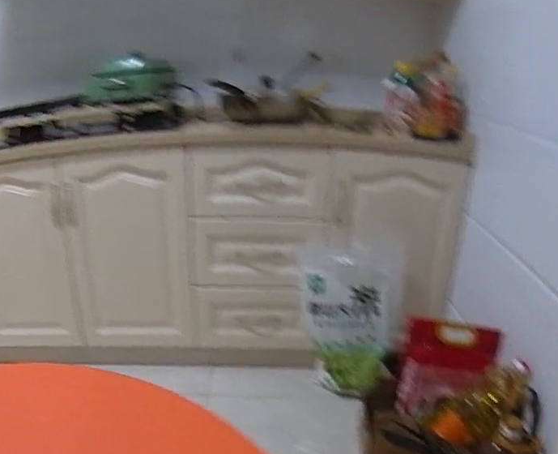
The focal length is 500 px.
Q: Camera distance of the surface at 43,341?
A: Approx. 1.72 m.
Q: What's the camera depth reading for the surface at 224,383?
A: Approx. 1.64 m.
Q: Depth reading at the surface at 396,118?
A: Approx. 1.65 m.
